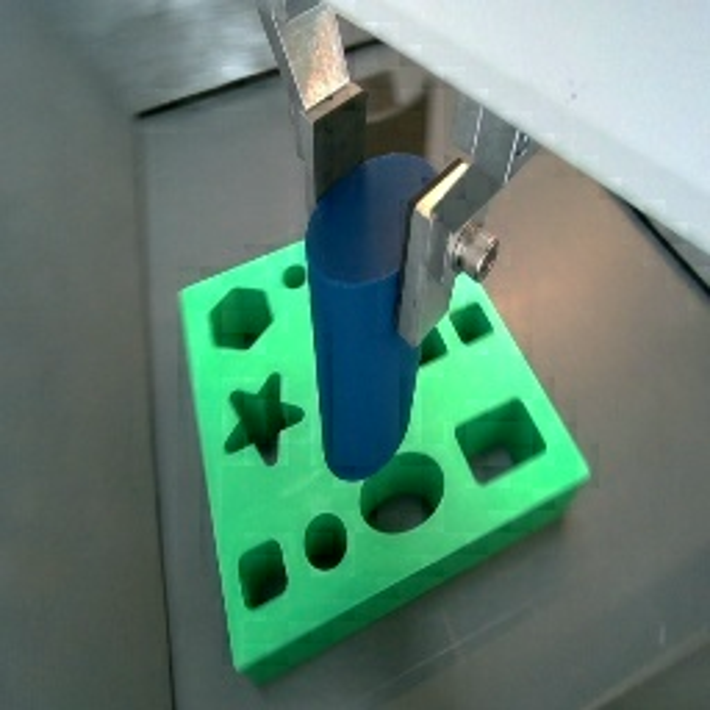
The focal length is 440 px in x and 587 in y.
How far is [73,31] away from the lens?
0.55 meters

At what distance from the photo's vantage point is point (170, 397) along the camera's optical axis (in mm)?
377

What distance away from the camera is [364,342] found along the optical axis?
5.36 inches

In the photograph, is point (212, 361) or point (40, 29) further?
point (40, 29)

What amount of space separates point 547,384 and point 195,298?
297mm

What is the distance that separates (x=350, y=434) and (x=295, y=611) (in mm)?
118

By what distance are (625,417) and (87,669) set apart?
0.39 m

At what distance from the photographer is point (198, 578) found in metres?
0.30

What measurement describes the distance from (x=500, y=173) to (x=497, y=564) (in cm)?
25.4

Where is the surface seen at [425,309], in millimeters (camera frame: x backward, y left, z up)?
(-117, -21, 10)

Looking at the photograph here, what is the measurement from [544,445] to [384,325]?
0.20 m

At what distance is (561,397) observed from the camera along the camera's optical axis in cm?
35.4

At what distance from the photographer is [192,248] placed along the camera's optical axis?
0.46 metres

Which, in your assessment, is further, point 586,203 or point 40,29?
point 40,29

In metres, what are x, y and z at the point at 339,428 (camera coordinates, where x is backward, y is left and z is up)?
(-0.171, 0.003, -0.021)

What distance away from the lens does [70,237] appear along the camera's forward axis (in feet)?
1.28

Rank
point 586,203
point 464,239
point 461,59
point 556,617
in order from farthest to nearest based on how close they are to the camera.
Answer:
1. point 586,203
2. point 556,617
3. point 464,239
4. point 461,59

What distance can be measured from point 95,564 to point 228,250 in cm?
26.1

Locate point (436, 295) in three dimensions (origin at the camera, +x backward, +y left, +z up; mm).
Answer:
(-117, -24, 13)

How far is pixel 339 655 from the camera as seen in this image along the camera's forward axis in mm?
278

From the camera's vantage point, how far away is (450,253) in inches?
4.23

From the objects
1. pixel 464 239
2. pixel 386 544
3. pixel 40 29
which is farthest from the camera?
pixel 40 29

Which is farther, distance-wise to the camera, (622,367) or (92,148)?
(92,148)
